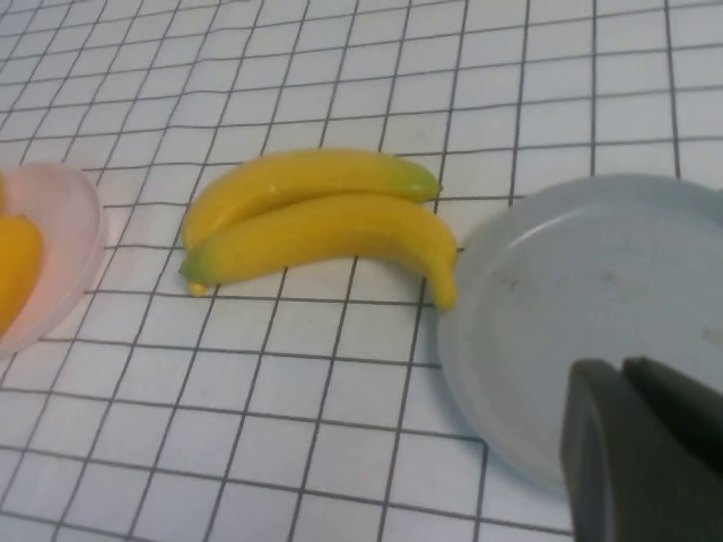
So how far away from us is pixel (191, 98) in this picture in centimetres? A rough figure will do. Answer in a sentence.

The distance between the camera and pixel (191, 98) comes out to 60 centimeters.

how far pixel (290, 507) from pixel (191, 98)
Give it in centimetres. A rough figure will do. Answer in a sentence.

Pixel (290, 507) and pixel (191, 98) are 38 centimeters apart.

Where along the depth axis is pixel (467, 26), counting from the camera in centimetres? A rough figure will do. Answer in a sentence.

The depth of pixel (467, 26) is 54 centimeters.

